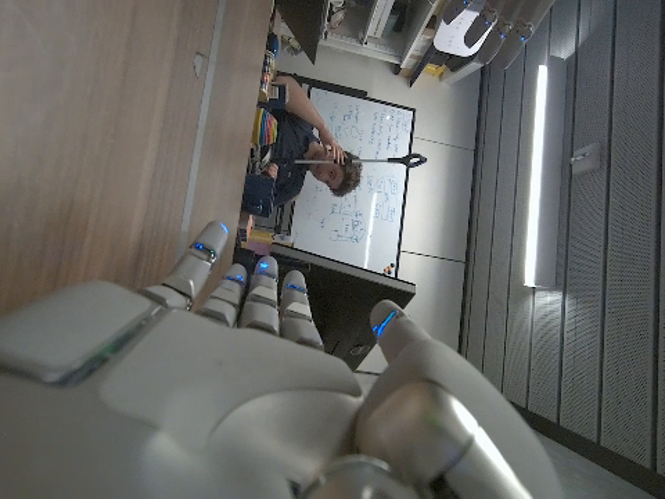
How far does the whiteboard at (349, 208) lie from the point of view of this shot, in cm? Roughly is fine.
It's about 212 centimetres away.
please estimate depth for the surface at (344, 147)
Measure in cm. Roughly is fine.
214 centimetres from the camera.
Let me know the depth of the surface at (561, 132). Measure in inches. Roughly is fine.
70 inches, roughly.
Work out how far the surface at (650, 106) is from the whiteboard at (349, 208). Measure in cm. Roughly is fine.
Around 148 centimetres, point to point.
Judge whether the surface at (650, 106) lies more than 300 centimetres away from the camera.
No.
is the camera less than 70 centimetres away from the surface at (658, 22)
No.
